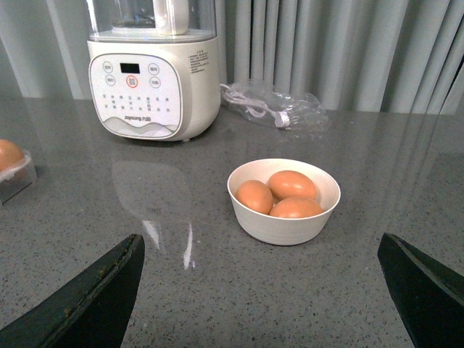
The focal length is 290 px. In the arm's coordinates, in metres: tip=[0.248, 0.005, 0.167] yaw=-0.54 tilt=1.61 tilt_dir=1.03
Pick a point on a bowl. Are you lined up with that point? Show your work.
Bowl: at (283, 228)
Going straight down, the gripper lands: below the image
Error right in the image ≈ 0.037 m
Error up in the image ≈ 0.139 m
Image right, in the arm's axes = (cos(yaw), sin(yaw)) = (cos(-0.54), sin(-0.54)) = (0.858, -0.514)
Image up, in the arm's axes = (-sin(yaw), cos(yaw)) = (0.514, 0.858)
Move = error right × image right + error up × image up = 0.037 × (0.858, -0.514) + 0.139 × (0.514, 0.858) = (0.103, 0.100) m
Goal = tip + move = (0.248, 0.005) + (0.103, 0.100) = (0.351, 0.105) m
Length of the move = √(0.103² + 0.100²) = 0.144 m
Lined up (within 0.02 m)? 0.144 ≥ 0.02, so no
